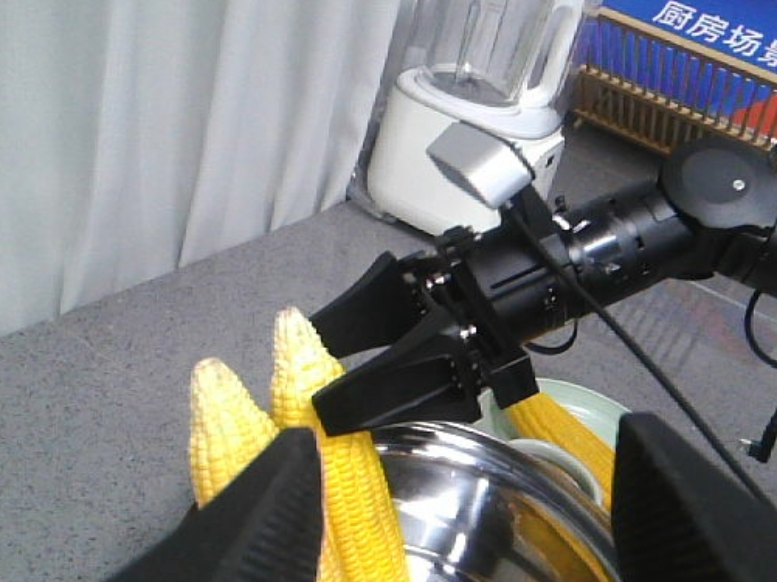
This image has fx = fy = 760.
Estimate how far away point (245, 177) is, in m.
0.787
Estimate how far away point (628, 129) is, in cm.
147.5
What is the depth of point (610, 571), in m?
0.391
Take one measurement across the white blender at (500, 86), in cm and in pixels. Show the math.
Actual size ~ 21.0 cm
Opposite edges: (407, 59), (565, 105)
Size in the image = sqrt((565 - 407)**2 + (105 - 59)**2) = 165 px
